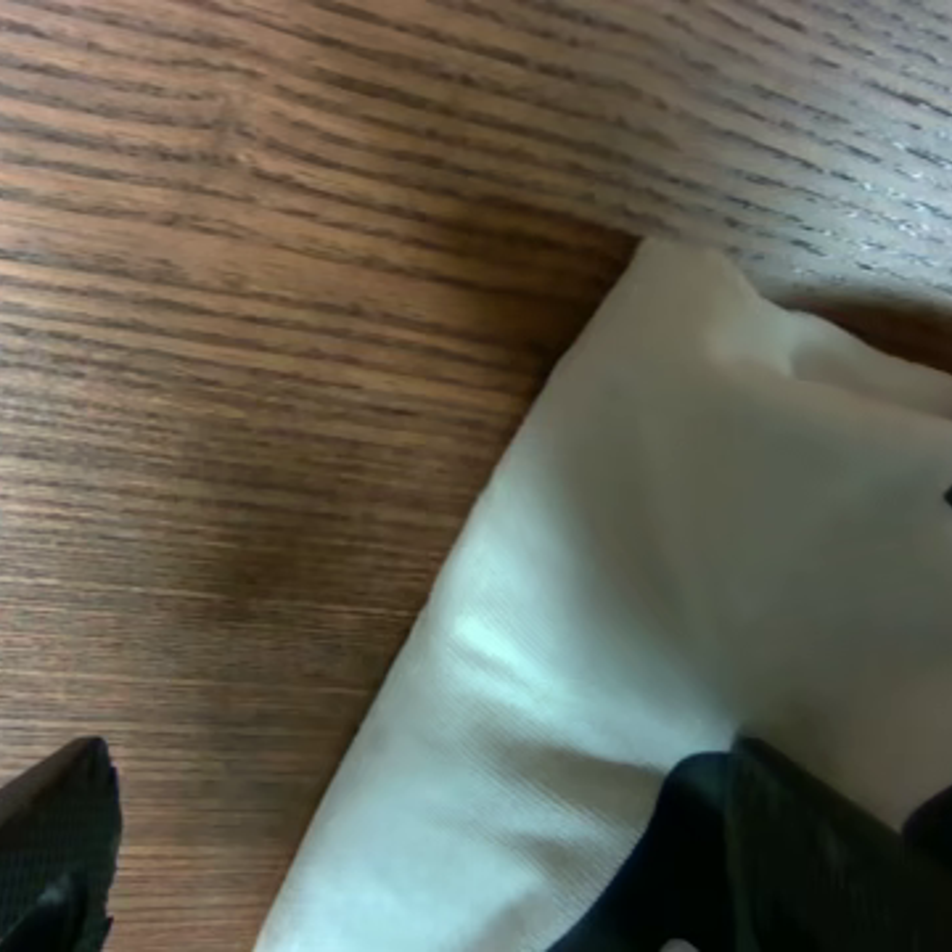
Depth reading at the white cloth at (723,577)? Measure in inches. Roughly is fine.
4

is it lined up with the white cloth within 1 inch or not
No.

